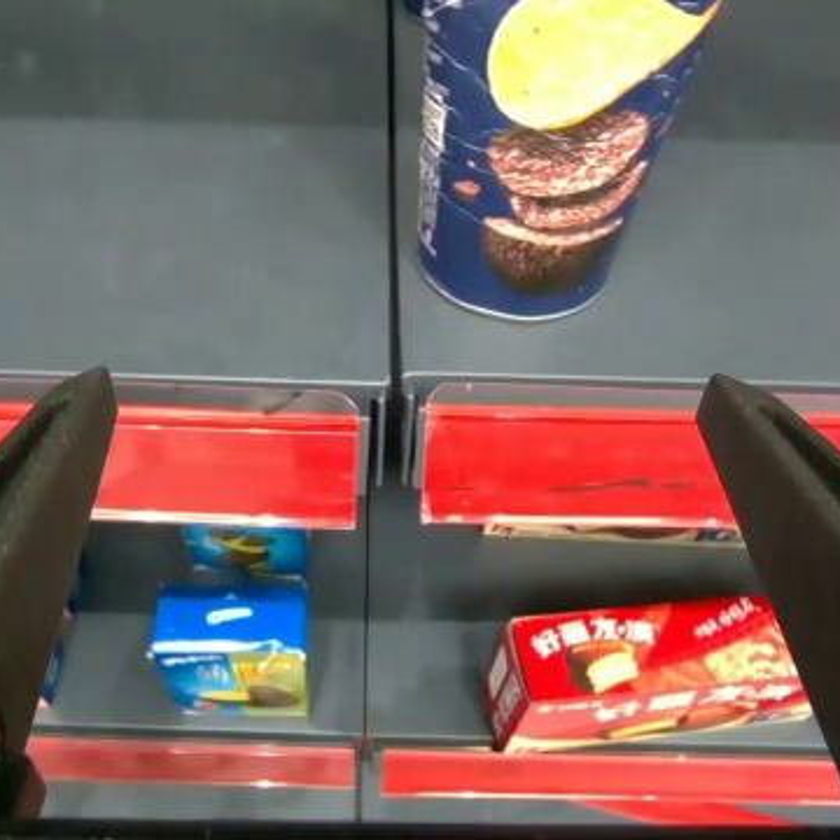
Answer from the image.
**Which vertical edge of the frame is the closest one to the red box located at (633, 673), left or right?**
right

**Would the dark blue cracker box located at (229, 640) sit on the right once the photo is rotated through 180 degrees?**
yes

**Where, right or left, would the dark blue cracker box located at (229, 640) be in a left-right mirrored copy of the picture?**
right

